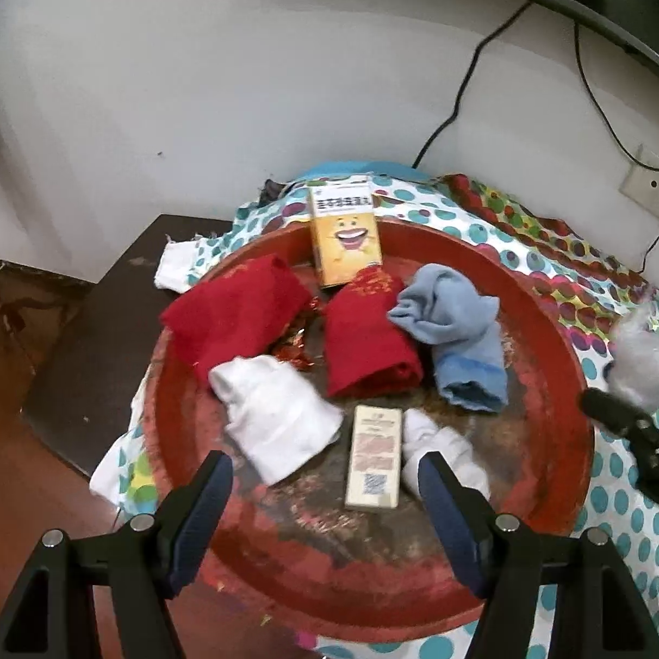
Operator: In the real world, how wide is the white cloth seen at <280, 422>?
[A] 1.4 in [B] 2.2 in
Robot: B
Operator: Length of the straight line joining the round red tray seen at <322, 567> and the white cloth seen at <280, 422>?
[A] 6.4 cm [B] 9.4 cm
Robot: B
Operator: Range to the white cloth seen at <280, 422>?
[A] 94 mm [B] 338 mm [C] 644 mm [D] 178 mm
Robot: D
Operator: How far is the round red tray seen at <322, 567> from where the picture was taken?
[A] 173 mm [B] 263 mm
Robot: A
